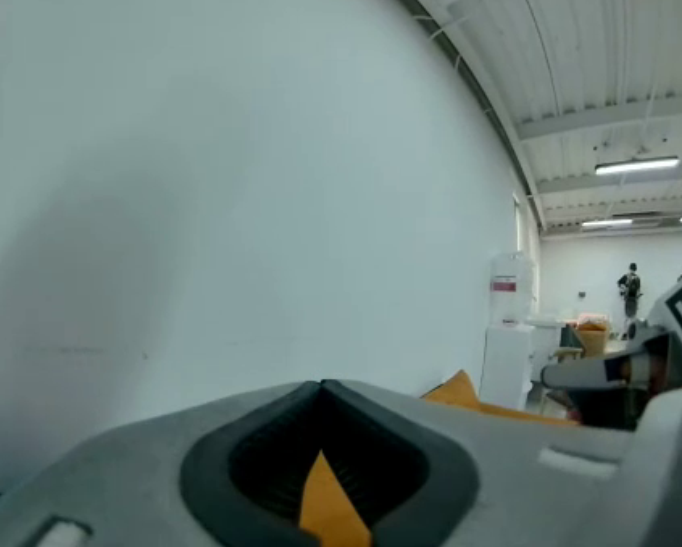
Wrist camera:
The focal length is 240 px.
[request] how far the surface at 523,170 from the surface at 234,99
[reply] 3610 mm
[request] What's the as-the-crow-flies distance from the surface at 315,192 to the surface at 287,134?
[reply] 146 mm
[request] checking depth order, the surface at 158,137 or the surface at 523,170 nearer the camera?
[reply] The surface at 158,137
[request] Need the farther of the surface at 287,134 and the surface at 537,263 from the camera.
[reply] The surface at 537,263
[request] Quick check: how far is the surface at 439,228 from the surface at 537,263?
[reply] 5513 mm
